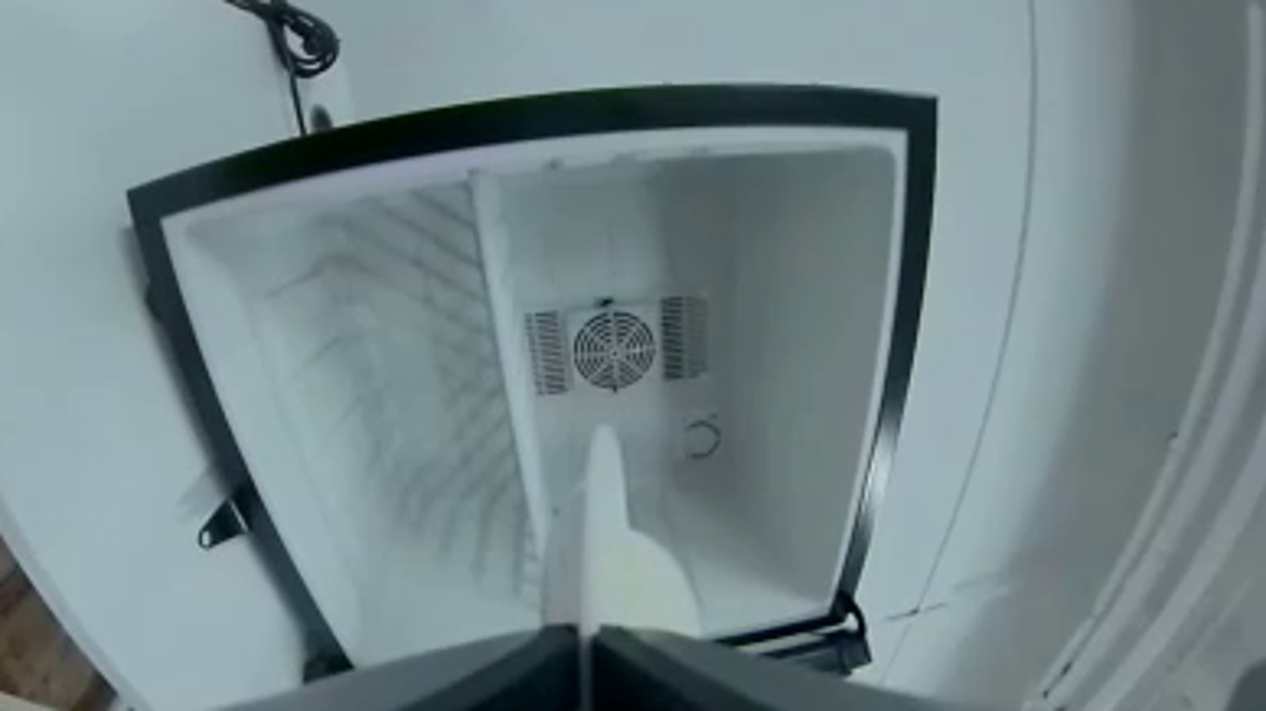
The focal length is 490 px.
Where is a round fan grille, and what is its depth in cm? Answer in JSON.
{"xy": [615, 350], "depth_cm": 47.2}
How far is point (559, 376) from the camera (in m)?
0.490
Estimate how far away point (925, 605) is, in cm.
147.7
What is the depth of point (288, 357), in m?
0.320
